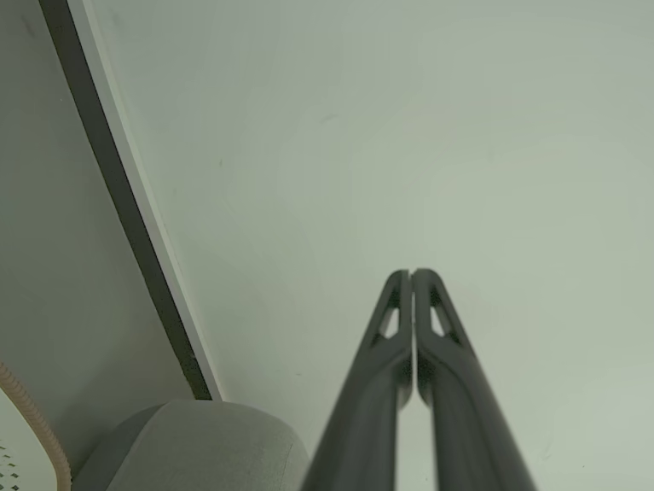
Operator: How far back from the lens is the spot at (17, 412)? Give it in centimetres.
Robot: around 43.9 centimetres
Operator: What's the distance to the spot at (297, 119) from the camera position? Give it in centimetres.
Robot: around 63.3 centimetres
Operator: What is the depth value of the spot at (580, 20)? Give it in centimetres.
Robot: around 48.2 centimetres
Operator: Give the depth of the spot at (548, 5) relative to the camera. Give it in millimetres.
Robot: around 482 millimetres
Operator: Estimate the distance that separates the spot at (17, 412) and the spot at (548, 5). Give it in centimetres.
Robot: around 73.4 centimetres
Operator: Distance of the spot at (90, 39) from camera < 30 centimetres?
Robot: nope
